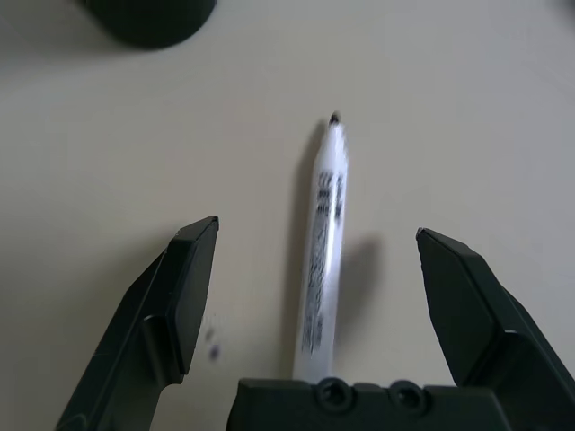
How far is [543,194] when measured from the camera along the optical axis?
5.44 inches

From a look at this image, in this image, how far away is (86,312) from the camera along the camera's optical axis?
5.83 inches

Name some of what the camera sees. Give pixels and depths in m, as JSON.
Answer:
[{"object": "white pen", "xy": [323, 243], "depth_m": 0.138}]

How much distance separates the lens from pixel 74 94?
6.30 inches

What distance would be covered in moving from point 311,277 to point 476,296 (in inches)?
2.52

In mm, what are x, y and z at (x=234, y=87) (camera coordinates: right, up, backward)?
(-23, 56, -154)

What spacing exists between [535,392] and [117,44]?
19.3cm

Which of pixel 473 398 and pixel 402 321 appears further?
pixel 402 321

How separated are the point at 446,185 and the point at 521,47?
2.56 inches

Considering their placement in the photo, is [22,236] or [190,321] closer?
[190,321]

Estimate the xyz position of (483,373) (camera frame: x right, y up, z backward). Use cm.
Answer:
(4.6, -3.7, -8.4)

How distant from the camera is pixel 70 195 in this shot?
0.15m

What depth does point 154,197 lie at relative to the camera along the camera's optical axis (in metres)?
0.15

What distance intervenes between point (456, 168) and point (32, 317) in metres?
0.19

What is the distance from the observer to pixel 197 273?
4.02 inches

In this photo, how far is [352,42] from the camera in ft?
0.50

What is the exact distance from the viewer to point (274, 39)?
0.507 feet

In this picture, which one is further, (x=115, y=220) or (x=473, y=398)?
(x=115, y=220)
